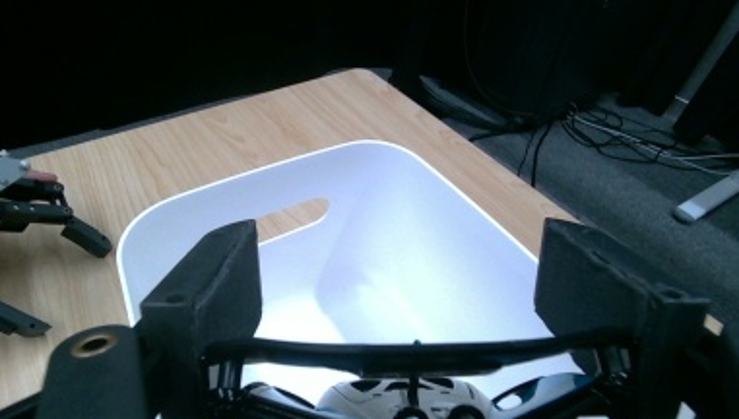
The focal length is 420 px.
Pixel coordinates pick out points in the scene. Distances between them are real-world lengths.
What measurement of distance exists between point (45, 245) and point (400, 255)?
329 millimetres

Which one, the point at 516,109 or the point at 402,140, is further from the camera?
the point at 516,109

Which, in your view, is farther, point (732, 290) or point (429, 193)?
point (732, 290)

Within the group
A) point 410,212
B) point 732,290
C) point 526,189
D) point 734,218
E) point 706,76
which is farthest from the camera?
point 706,76

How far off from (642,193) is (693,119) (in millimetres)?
474

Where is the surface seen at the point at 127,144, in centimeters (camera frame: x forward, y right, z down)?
(48.6, -28.3, -7.6)

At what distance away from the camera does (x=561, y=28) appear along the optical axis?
1342mm

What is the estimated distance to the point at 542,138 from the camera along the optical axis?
1695mm

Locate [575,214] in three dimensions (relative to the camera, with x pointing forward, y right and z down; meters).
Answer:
(1.408, 0.682, 0.016)

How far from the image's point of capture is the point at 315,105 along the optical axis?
0.58m

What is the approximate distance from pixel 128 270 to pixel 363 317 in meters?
0.19

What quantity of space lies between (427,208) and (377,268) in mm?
95

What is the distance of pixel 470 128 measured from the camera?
1.72m

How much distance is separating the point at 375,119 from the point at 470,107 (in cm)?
124.3

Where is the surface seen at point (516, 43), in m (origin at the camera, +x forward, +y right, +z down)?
(1.466, 0.508, -0.572)

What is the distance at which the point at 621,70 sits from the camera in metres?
1.83

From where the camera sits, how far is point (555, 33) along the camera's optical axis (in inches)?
53.65

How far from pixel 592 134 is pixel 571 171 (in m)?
0.29

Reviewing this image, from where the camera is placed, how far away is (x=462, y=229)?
0.825ft

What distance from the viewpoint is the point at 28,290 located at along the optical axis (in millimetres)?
348

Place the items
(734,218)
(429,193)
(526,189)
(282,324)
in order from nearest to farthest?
(429,193) → (282,324) → (526,189) → (734,218)

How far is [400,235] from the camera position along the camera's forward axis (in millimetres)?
308

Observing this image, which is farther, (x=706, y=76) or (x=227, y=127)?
(x=706, y=76)
